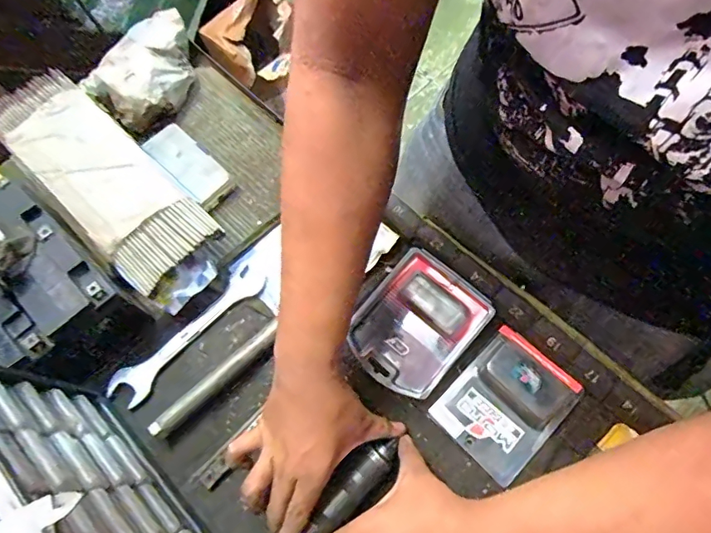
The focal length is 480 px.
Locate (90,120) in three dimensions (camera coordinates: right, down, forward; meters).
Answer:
(-0.314, -0.173, 0.585)

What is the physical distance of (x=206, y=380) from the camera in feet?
1.660

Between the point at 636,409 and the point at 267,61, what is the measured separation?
108.7 centimetres

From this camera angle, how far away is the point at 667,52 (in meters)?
0.214

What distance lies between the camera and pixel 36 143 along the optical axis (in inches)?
22.43

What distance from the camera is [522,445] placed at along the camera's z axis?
0.467 m

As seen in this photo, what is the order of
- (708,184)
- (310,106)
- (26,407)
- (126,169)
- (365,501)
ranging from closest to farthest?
(708,184), (310,106), (26,407), (365,501), (126,169)

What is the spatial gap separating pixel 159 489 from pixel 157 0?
1.087 m

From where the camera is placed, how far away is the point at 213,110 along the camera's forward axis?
670 mm

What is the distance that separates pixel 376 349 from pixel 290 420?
139 millimetres

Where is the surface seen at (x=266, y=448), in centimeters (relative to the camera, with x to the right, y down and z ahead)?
(-7.9, 16.3, 43.2)

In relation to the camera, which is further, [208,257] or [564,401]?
[208,257]

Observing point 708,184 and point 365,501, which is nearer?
point 708,184

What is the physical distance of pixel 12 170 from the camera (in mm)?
663

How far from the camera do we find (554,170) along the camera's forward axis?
1.060ft

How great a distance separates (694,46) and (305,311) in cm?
29.6

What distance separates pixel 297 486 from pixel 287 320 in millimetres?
148

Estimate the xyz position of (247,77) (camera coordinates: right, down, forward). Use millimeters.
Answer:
(-257, -454, 1166)

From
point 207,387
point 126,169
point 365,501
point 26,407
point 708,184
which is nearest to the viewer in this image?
point 708,184

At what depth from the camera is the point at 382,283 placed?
52.7 centimetres

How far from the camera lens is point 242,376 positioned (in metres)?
0.522

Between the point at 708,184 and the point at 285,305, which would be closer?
the point at 708,184

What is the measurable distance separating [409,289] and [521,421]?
17.6 centimetres
